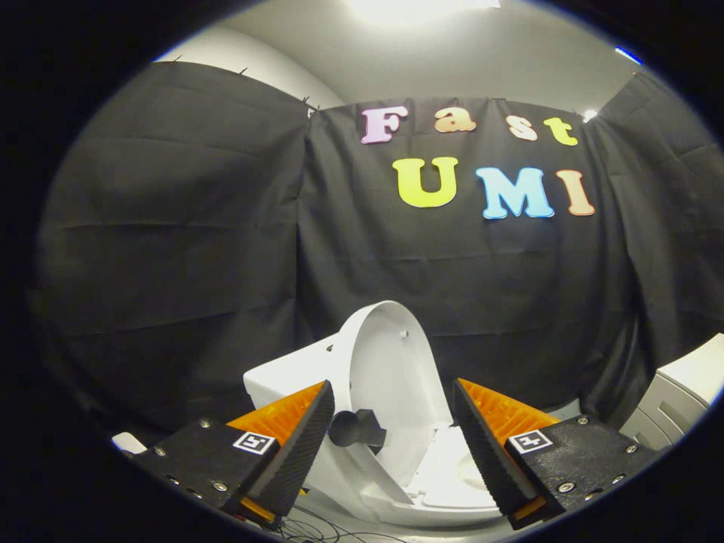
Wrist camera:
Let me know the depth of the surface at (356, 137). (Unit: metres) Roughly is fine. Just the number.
1.19
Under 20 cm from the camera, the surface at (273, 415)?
Yes.
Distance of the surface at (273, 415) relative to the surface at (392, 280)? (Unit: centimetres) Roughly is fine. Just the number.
97
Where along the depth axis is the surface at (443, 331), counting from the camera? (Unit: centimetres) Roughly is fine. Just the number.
97
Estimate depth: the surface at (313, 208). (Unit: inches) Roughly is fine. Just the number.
45
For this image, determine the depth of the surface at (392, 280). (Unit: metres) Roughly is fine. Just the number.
1.05
